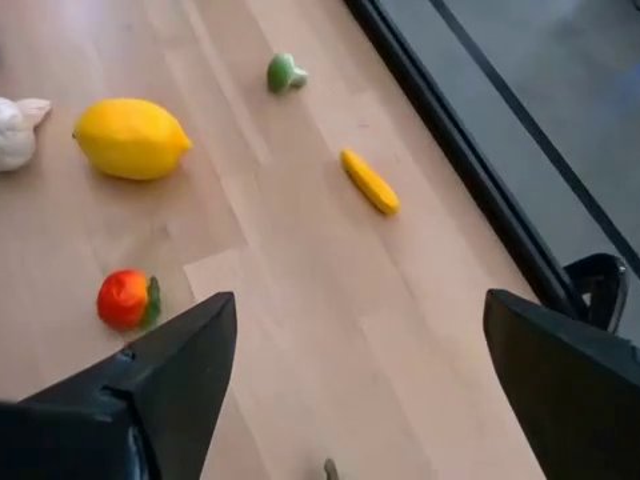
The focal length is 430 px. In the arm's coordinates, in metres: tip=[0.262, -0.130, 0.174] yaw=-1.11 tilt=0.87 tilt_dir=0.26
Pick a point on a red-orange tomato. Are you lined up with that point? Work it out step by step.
Red-orange tomato: at (122, 298)
Spot straight below the gripper: (266, 404)
Gap right in the picture ≈ -0.087 m
Gap up in the picture ≈ 0.049 m
Picture right, in the arm's axes = (cos(yaw), sin(yaw)) = (cos(-1.11), sin(-1.11)) = (0.445, -0.896)
Picture up, in the arm's axes = (-sin(yaw), cos(yaw)) = (0.896, 0.445)
Move = gap right × picture right + gap up × picture up = -0.087 × (0.445, -0.896) + 0.049 × (0.896, 0.445) = (0.005, 0.100) m
New position = tip + move = (0.262, -0.130) + (0.005, 0.100) = (0.267, -0.030) m
Length of the move = √(0.005² + 0.100²) = 0.100 m
Lined up (within 0.02 m)? 0.100 ≥ 0.02, so no
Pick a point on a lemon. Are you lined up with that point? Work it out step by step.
Lemon: at (131, 138)
Spot straight below the gripper: (266, 404)
Gap right in the picture ≈ -0.098 m
Gap up in the picture ≈ 0.146 m
Picture right, in the arm's axes = (cos(yaw), sin(yaw)) = (cos(-1.11), sin(-1.11)) = (0.445, -0.896)
Picture up, in the arm's axes = (-sin(yaw), cos(yaw)) = (0.896, 0.445)
Move = gap right × picture right + gap up × picture up = -0.098 × (0.445, -0.896) + 0.146 × (0.896, 0.445) = (0.087, 0.153) m
New position = tip + move = (0.262, -0.130) + (0.087, 0.153) = (0.349, 0.023) m
Length of the move = √(0.087² + 0.153²) = 0.176 m
Lined up (within 0.02 m)? 0.176 ≥ 0.02, so no
